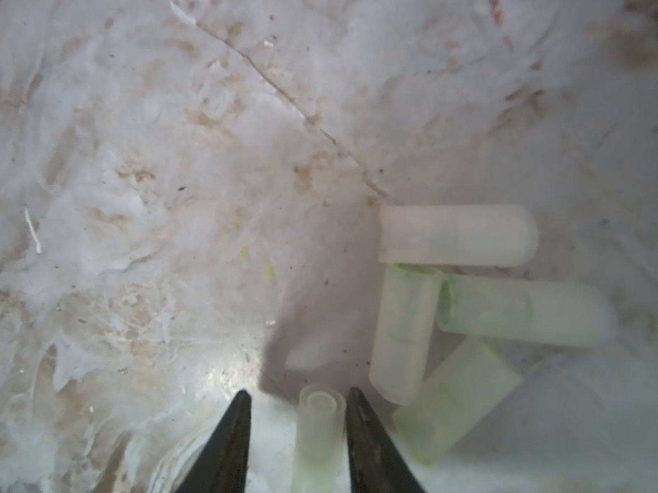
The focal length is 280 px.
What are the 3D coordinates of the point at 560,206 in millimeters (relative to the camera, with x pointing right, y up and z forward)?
(62, 10, 83)

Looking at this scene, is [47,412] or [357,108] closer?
[357,108]

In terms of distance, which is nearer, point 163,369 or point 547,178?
point 547,178

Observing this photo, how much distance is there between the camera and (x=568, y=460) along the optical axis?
9.3 cm

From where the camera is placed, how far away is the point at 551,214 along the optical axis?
84 mm

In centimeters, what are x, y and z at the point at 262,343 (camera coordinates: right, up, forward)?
(-2.5, -3.3, 9.9)

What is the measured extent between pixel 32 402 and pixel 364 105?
18.9 centimetres

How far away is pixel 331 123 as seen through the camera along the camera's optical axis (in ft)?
0.28

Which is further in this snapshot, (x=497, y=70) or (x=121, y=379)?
(x=121, y=379)

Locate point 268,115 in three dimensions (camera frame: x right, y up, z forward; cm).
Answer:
(-2.0, 4.0, 8.8)

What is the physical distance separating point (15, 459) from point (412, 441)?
0.633 ft

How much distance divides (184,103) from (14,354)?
0.14 metres

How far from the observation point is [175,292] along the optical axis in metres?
0.10

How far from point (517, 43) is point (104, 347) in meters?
0.17

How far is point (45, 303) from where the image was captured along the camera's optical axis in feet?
0.36

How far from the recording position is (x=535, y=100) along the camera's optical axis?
0.08 metres

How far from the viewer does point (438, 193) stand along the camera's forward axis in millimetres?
86

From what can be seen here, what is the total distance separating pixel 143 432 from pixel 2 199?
0.11 meters

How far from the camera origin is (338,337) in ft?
0.31

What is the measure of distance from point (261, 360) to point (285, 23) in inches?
4.12

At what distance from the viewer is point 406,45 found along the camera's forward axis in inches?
3.20
